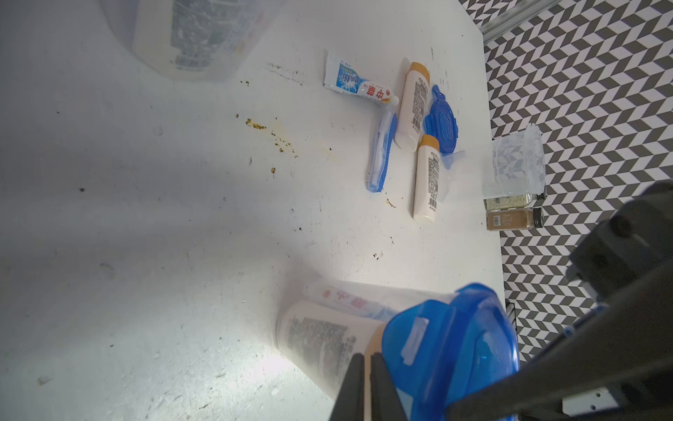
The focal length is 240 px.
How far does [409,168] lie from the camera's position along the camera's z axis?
342 mm

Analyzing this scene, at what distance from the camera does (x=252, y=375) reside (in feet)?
0.56

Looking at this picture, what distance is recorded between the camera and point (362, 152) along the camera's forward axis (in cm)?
27.0

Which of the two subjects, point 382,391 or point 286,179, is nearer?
point 382,391

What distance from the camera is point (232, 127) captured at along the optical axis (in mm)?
170

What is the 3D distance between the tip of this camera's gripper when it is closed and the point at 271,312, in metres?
0.11

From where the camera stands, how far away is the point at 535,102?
59.8 cm

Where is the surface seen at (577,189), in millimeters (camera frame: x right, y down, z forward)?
(520, -83, 559)

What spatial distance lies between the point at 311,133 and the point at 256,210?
0.09 m

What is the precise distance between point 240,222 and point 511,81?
2.511 ft

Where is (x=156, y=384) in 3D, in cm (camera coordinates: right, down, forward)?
(-11.5, 8.5, 13.4)

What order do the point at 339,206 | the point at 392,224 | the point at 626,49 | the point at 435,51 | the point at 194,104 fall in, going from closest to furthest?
1. the point at 194,104
2. the point at 339,206
3. the point at 392,224
4. the point at 435,51
5. the point at 626,49

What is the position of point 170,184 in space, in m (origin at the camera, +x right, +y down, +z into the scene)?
(-0.114, -0.024, 0.143)

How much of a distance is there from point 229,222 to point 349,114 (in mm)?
168

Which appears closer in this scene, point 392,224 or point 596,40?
point 392,224

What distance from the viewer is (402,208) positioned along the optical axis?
32.4cm

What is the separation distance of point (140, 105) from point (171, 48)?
3.7 cm

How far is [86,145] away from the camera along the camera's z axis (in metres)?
0.12

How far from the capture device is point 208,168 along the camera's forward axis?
15.9 cm

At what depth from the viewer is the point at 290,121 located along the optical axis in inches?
8.08

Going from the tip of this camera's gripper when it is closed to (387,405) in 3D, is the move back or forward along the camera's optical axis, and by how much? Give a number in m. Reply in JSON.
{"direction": "back", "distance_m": 0.030}

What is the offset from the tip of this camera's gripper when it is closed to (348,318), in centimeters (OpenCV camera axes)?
(-0.6, 0.2, 4.8)

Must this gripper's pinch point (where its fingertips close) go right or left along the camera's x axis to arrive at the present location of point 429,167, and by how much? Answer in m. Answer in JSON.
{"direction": "right", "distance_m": 0.104}

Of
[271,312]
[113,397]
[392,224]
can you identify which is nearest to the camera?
[113,397]

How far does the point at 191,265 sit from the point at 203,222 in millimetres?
26

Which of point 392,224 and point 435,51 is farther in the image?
point 435,51

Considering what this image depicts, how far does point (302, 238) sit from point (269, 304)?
0.185 ft
